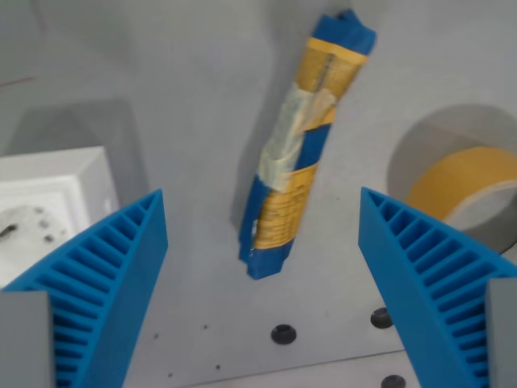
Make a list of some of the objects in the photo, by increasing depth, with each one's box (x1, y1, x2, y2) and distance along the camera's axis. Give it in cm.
blue and yellow packet: [239, 10, 376, 280]; 23.4 cm
white box: [0, 146, 119, 287]; 24.9 cm
yellow tape roll: [406, 147, 517, 222]; 26.4 cm

